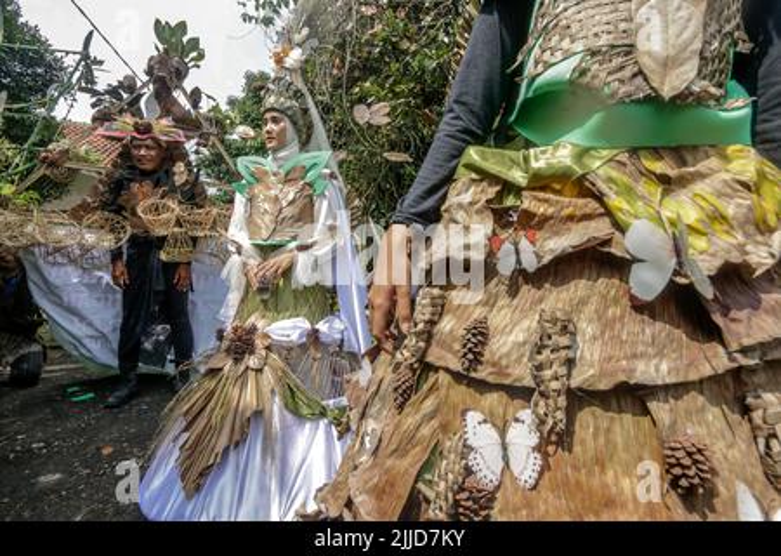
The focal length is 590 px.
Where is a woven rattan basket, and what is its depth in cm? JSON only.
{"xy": [105, 230], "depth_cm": 333.3}
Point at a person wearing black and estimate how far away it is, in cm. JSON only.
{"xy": [143, 251], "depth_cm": 342.2}
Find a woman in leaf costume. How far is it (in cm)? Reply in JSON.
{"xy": [269, 344], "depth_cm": 225.6}
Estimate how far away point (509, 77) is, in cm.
127.3
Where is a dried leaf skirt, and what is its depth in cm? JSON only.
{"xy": [252, 426], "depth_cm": 211.6}
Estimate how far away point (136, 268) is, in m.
3.43
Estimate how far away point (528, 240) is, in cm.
106.5
